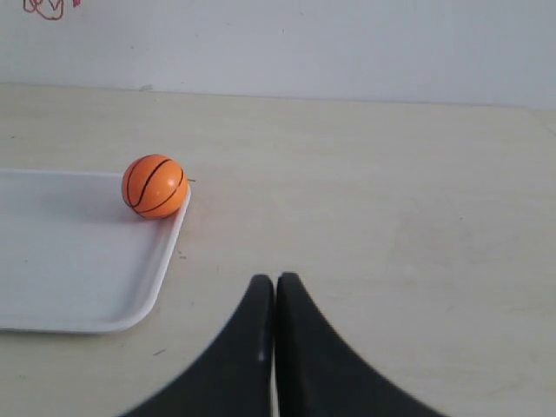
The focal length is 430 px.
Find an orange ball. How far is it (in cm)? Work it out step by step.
Location: (155, 186)
Opposite edges: (125, 172), (183, 201)
Size in pixels = sqrt((183 - 125)**2 + (201 - 172)**2) = 65 px
Actual size ~ 5.8 cm
Distance from the camera = focal length * actual size / size in pixels = 430 * 5.8 / 65 = 38.4 cm
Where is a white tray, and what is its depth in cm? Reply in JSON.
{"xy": [77, 321], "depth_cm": 32.0}
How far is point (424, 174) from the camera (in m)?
0.506
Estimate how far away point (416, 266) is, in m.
0.381
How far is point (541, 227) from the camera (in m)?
0.432
